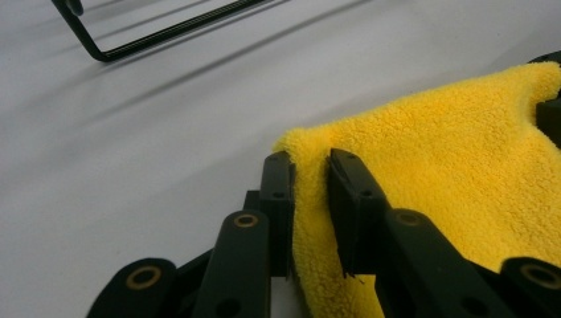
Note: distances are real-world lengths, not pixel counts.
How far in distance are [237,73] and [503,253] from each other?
0.125 m

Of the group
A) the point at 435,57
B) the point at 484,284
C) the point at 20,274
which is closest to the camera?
the point at 484,284

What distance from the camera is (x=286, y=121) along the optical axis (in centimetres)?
12.9

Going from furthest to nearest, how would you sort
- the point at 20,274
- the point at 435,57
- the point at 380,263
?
1. the point at 435,57
2. the point at 20,274
3. the point at 380,263

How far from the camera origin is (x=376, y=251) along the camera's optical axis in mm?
72

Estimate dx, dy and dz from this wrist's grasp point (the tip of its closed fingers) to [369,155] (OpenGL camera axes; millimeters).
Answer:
(22, 9, 11)

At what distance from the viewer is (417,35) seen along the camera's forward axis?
0.164 m

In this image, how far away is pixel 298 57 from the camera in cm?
14.4

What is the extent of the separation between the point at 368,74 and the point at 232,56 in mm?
69

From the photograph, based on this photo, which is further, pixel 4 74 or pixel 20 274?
pixel 4 74

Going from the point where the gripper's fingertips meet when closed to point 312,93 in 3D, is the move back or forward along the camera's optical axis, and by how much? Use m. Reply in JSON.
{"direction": "forward", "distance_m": 0.024}

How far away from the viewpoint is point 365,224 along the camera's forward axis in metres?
0.072

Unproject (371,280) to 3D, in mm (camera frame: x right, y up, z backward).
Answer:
(27, -36, -86)

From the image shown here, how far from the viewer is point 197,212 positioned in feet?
0.354

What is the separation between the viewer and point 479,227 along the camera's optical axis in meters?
0.098

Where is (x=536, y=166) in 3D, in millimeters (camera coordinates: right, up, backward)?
(93, -3, -104)

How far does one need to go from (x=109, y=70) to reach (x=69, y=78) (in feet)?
0.052

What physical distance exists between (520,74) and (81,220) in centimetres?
17.8

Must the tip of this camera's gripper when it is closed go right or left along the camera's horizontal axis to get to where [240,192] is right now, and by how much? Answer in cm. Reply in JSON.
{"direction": "left", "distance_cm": 2.6}

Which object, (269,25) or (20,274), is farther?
(269,25)

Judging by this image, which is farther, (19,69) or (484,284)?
(19,69)

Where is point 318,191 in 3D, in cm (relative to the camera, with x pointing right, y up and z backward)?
(1.2, -1.1, -9.5)

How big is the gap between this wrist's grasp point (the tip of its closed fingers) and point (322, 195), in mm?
19

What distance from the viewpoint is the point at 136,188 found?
10.8 centimetres

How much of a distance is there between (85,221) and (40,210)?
0.052ft

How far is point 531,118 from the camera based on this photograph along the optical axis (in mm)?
117

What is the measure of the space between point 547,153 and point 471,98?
32 mm
